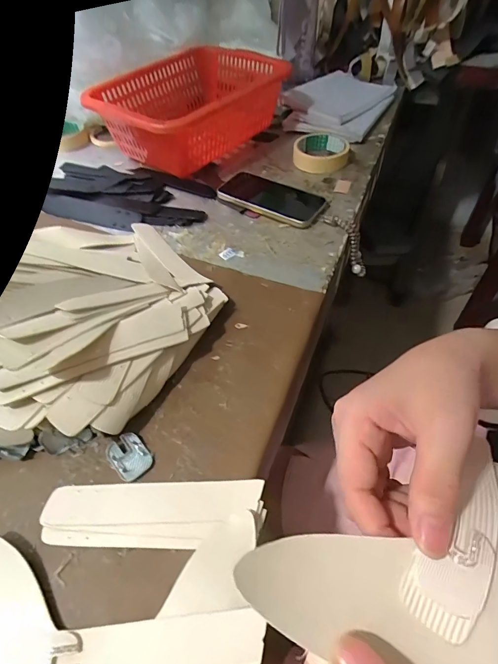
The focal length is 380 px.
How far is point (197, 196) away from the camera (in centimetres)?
59.9

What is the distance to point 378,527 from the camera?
187mm

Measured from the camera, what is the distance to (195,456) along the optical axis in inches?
13.38

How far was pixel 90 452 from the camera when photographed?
13.66 inches

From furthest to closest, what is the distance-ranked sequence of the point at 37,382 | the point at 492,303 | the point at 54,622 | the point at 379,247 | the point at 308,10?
the point at 379,247 > the point at 492,303 > the point at 308,10 > the point at 37,382 > the point at 54,622

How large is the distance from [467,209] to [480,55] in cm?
74.4

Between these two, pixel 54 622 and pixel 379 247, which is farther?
pixel 379 247

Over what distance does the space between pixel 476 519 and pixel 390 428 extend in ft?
0.20

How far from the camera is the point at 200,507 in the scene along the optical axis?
31.0cm

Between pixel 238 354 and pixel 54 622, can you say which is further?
pixel 238 354

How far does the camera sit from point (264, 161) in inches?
26.22

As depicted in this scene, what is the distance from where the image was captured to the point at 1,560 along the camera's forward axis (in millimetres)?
282

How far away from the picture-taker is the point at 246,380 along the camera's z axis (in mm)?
391

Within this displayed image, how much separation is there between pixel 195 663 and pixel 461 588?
0.18 metres

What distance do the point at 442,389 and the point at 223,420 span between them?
0.692 feet

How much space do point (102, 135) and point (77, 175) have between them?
0.520ft

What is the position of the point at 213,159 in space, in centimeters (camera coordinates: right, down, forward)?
(-6.1, -30.0, 66.2)

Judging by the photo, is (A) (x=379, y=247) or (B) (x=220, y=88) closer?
(B) (x=220, y=88)

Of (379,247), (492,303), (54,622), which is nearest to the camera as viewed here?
(54,622)

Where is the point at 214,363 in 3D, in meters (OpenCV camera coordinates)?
(-0.036, 0.033, 0.403)

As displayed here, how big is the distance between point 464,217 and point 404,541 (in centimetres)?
162.4

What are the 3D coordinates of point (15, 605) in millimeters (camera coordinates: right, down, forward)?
(-165, 193, 269)

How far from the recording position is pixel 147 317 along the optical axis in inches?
14.54
